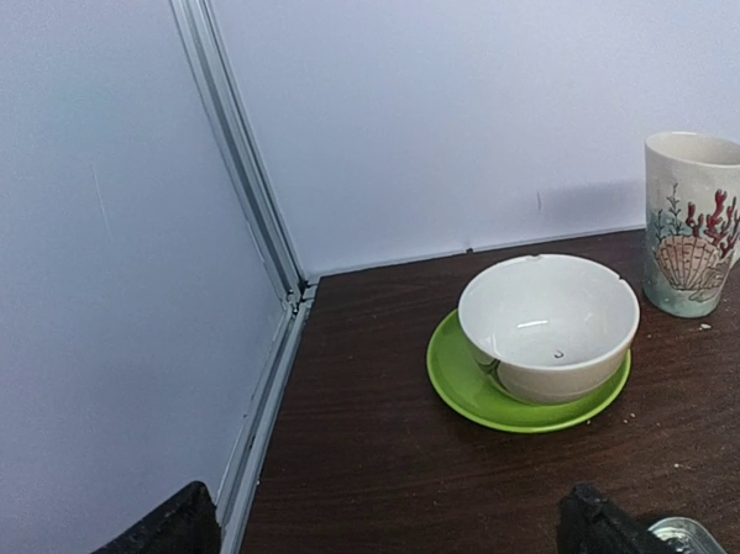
What horizontal-and-vertical displacement aligns the gripper with the shell-printed mug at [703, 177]? Use inches. Format: JSON Positive means left and up.
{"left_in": -8.5, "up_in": 2.8}
How far ahead, along the approach direction, is the shell-printed mug from the gripper fingers? Use inches. Format: JSON
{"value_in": 6.7}
Please say if the white bowl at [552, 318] is on the left or right of the tool. Format: JSON
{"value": "right"}
How much lateral travel brings the tool tip in line with the green saucer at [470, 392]? Use inches. Format: JSON Count left as positive.
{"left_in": -2.3}
how much further does the gripper need to advance to be level with the white bowl
Use inches. Format: JSON
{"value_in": 7.9}
Does the TCP fall short of the green saucer after 4.8 inches along its heading? Format: JSON
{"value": true}
